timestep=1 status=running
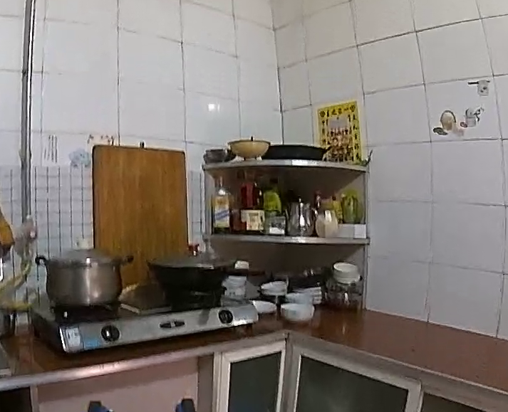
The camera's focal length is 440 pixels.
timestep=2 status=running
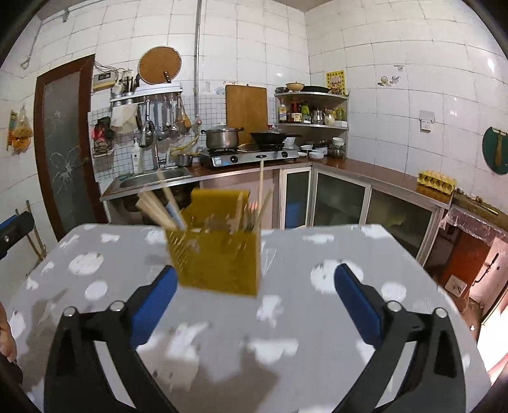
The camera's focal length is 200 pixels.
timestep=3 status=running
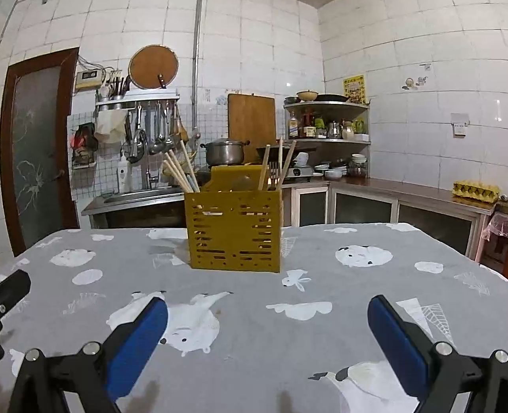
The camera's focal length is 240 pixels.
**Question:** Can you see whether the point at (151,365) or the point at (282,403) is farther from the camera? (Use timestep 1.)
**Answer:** The point at (282,403)

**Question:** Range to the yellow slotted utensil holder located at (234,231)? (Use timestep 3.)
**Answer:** Roughly 1.2 feet

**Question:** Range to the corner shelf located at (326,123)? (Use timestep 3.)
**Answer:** Roughly 6.7 feet

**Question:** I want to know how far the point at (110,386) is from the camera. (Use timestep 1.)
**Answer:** Roughly 3.6 feet

